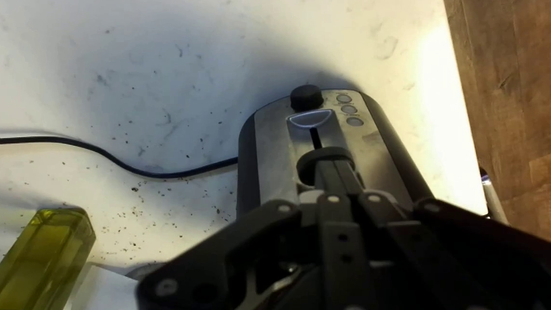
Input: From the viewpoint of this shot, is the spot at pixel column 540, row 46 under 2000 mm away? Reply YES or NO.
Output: YES
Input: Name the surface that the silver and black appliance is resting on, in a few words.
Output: A white speckled countertop
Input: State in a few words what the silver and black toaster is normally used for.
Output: Toasting bread
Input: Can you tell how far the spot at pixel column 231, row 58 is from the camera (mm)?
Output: Approx. 329 mm
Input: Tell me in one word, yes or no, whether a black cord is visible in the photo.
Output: Yes
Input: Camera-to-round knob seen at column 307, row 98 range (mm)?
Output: Approx. 302 mm
